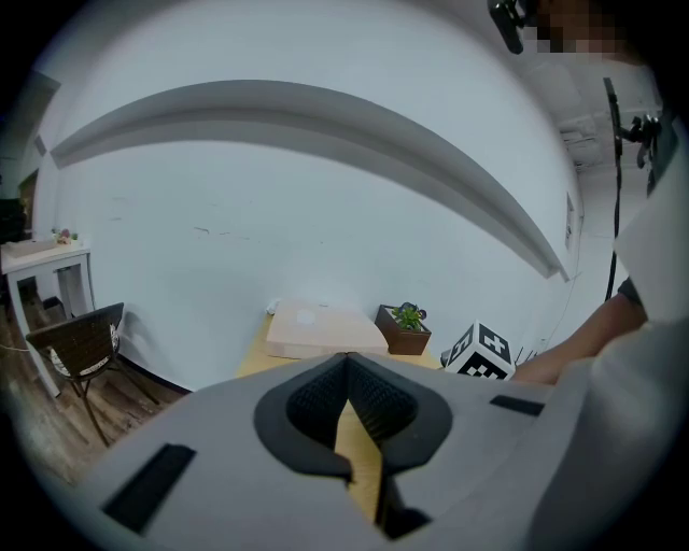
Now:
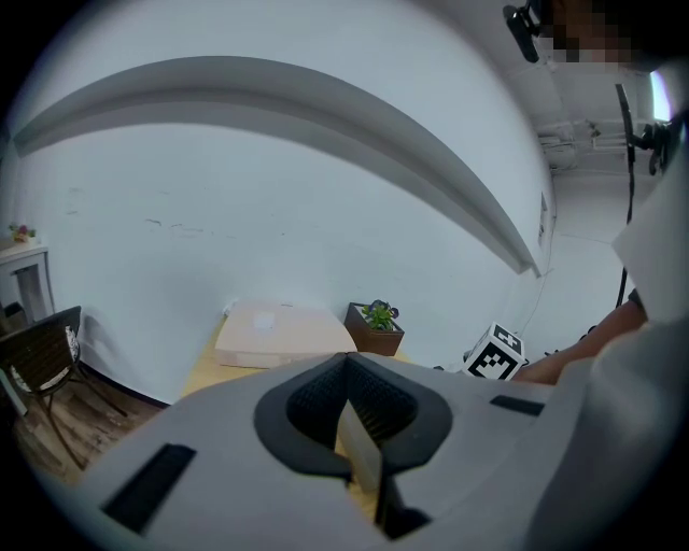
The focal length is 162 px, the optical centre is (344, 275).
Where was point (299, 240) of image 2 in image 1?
[335, 247]
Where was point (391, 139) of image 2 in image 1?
[415, 150]
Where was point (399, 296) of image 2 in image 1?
[426, 299]
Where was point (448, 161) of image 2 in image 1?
[470, 169]
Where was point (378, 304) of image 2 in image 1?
[407, 305]
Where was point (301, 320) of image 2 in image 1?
[338, 318]
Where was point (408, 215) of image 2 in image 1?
[434, 222]
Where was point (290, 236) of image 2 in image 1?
[327, 243]
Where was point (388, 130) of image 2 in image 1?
[412, 143]
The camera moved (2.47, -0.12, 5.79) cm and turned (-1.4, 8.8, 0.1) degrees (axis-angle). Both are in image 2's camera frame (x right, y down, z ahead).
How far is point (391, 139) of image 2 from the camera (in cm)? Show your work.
In image 1: (415, 150)
Lens distortion: too large to triangulate
Depth by eye ≈ 48.7 cm
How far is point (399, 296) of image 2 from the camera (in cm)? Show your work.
In image 1: (426, 299)
Lens distortion: small
With the camera's turn undone = (426, 299) rotated by (1.4, -8.8, -0.1) degrees = (397, 293)
Parallax in y = 293 − 296 = -3 px, too small to triangulate
Depth by eye ≈ 69.8 cm
